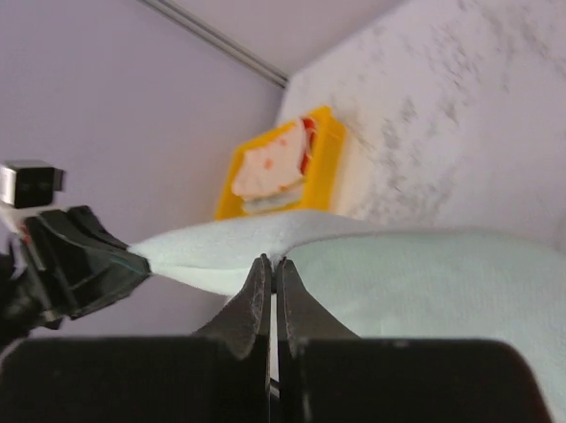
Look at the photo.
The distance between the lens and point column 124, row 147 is 32.7 inches.
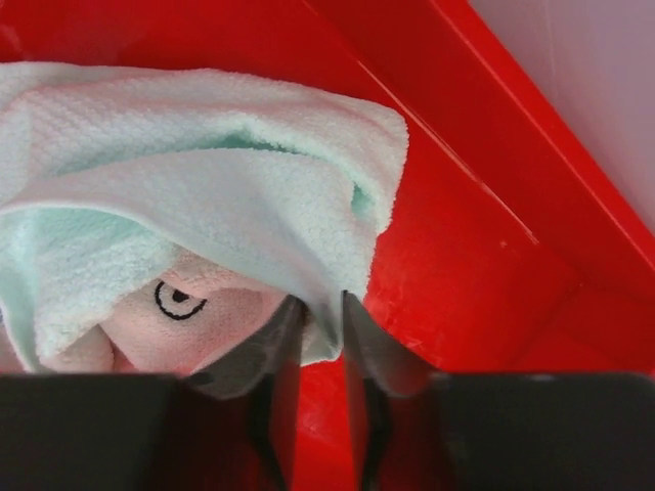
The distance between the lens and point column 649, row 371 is 10.0 inches.
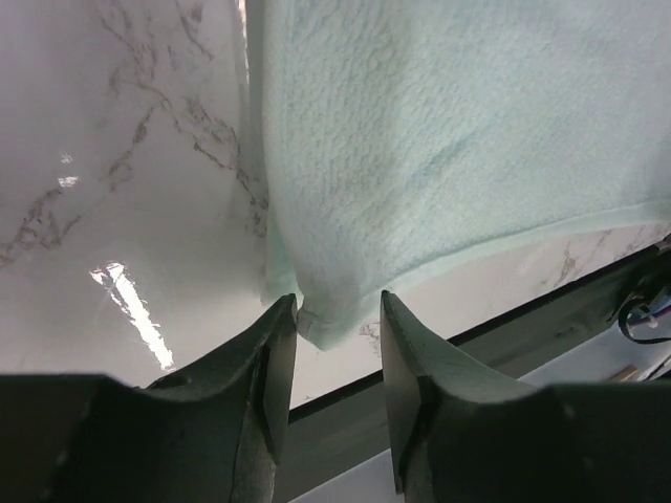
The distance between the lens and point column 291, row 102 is 4.4 inches.
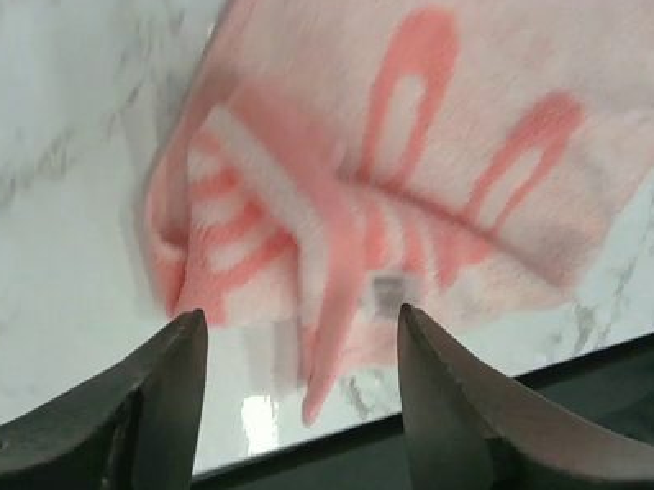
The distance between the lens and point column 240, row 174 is 9.5 inches.
